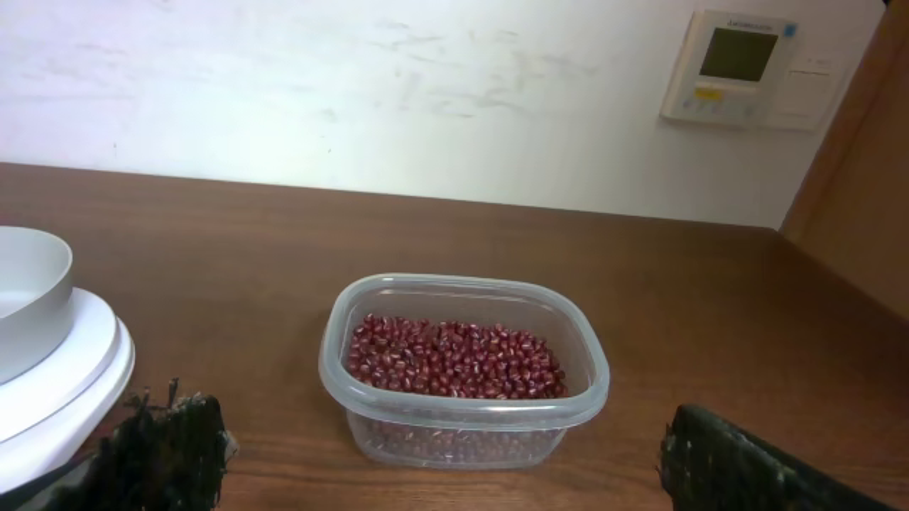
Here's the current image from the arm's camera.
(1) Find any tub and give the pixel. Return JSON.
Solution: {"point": [462, 432]}
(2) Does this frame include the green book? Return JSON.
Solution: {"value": false}
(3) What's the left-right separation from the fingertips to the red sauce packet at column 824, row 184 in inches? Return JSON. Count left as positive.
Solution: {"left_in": null}
